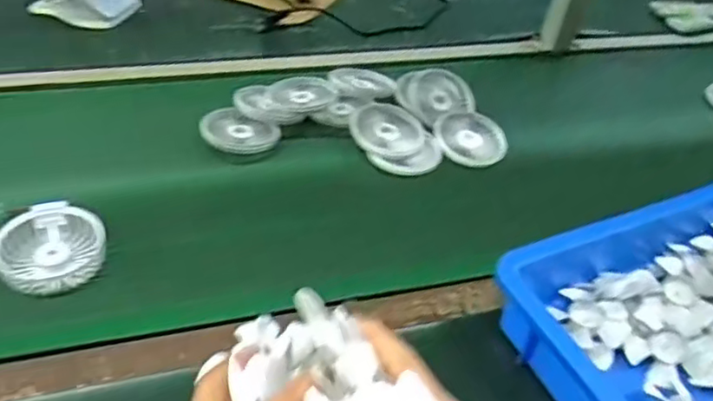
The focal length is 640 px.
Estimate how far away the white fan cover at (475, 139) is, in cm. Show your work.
Opposite edges: (435, 137), (506, 137)
Actual span ~ 8.9 cm
Span in pixels = 506 - 435 = 71 px
Depth = focal length * actual span / span in pixels = 640 * 8.9 / 71 = 80.2 cm
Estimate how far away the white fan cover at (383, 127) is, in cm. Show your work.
Opposite edges: (349, 119), (424, 141)
Actual span ~ 9.6 cm
Span in pixels = sqrt((424 - 349)**2 + (141 - 119)**2) = 78 px
Depth = focal length * actual span / span in pixels = 640 * 9.6 / 78 = 78.8 cm
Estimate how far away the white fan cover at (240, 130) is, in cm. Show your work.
Opposite edges: (201, 118), (272, 147)
Actual span ~ 9.1 cm
Span in pixels = sqrt((272 - 201)**2 + (147 - 118)**2) = 77 px
Depth = focal length * actual span / span in pixels = 640 * 9.1 / 77 = 75.6 cm
